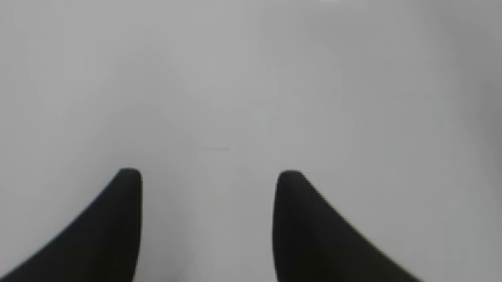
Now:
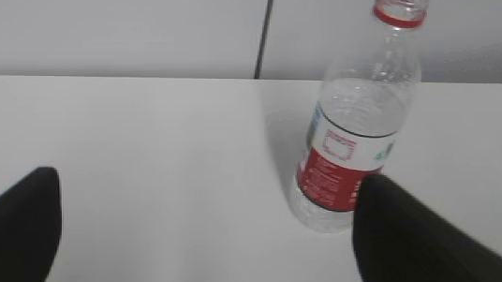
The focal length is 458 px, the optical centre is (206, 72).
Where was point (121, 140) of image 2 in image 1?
out of view
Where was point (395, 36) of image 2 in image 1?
out of view
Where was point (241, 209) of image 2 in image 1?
out of view
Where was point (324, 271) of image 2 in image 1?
[411, 33]
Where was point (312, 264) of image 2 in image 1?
[403, 29]
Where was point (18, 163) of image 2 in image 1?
out of view
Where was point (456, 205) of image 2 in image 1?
out of view
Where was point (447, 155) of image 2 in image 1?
out of view
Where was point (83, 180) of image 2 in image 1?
out of view
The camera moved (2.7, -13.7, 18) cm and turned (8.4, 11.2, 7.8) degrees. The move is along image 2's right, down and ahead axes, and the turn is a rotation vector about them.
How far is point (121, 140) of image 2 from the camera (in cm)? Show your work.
Same point in image 1: out of view, so can't triangulate
Depth ≈ 44.4 cm
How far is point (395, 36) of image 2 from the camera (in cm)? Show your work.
Same point in image 1: out of view, so can't triangulate
Depth ≈ 27.3 cm
